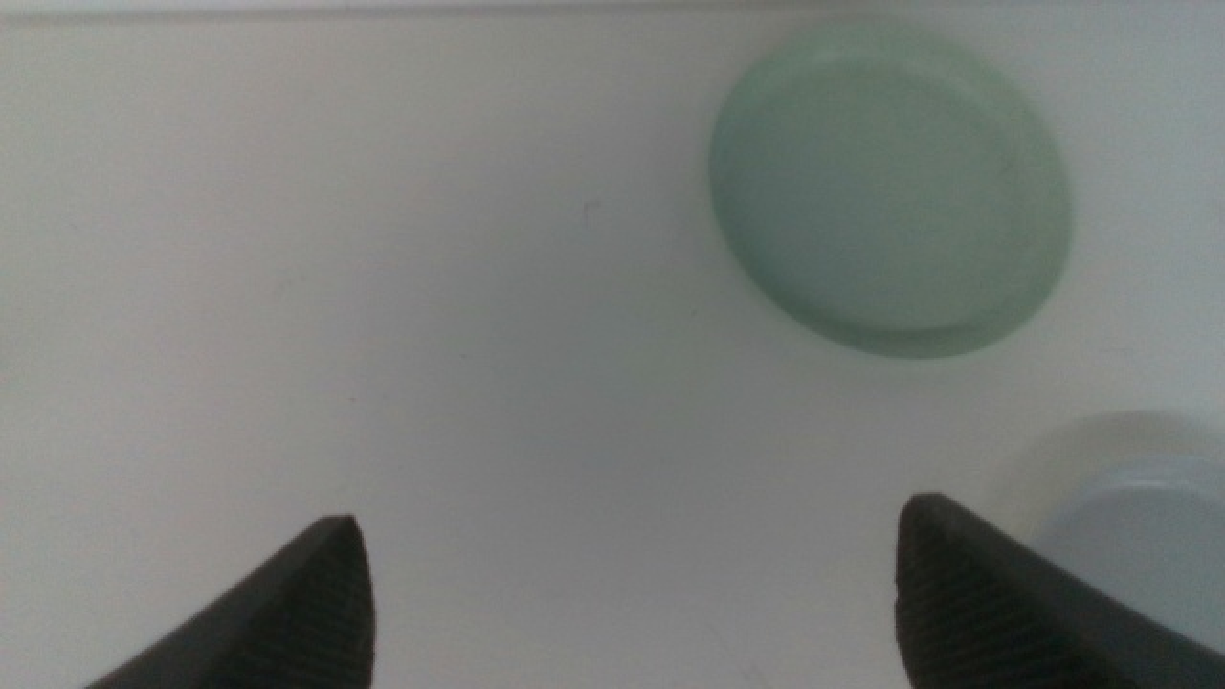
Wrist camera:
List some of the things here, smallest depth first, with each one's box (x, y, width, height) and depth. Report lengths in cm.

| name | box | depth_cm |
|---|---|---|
| white bowl | [1032, 456, 193, 195] | 41.4 |
| green plate | [710, 19, 362, 339] | 45.5 |

